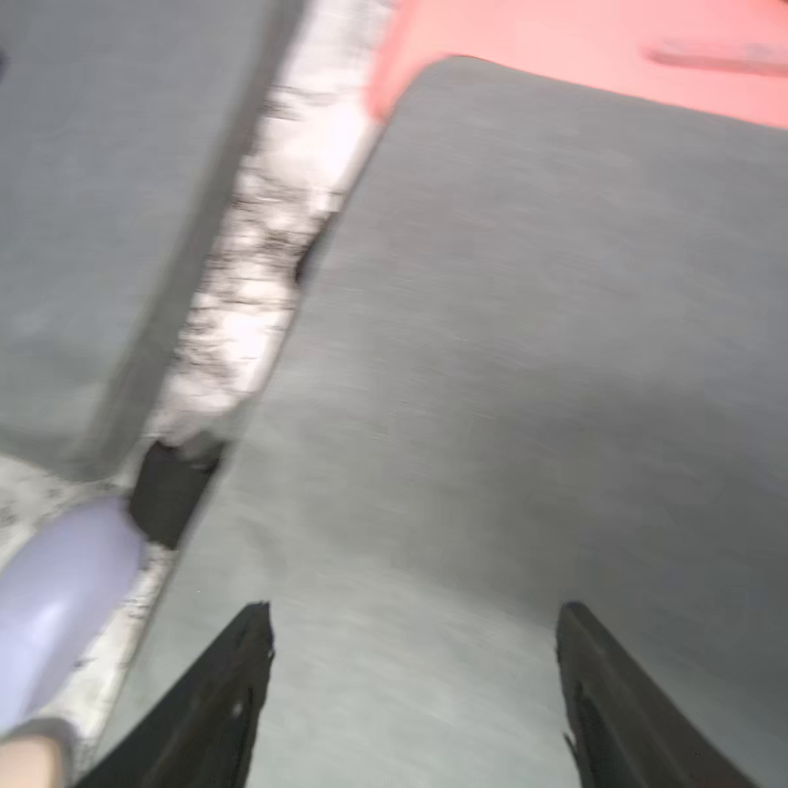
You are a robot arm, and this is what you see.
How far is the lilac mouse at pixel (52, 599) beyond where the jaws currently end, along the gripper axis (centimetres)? 8.5
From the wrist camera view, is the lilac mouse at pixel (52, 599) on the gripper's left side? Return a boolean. True
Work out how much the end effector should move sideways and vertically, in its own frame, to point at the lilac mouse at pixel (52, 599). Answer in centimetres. 18.1 left / 9.3 down
